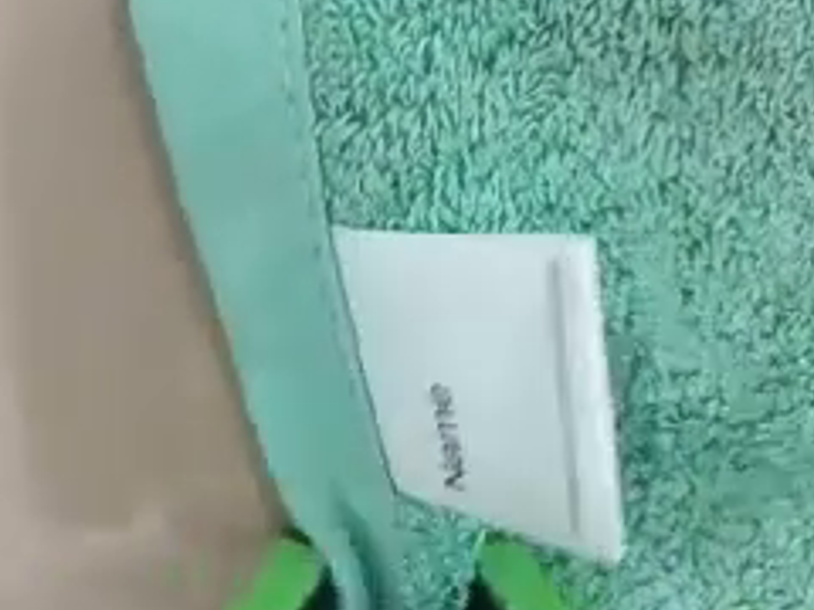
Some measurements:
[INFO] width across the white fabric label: 2.6 cm
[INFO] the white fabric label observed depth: 13.0 cm
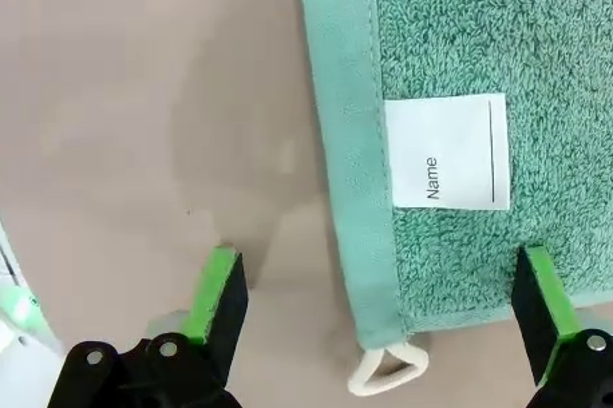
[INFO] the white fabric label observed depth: 13.1 cm
